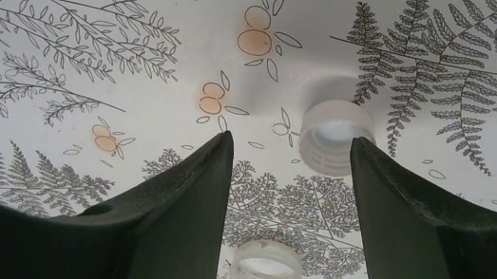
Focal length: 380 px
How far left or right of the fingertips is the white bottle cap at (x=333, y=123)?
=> 0.017 metres right.
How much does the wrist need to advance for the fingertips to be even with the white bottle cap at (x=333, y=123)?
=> Around 0.008 metres.
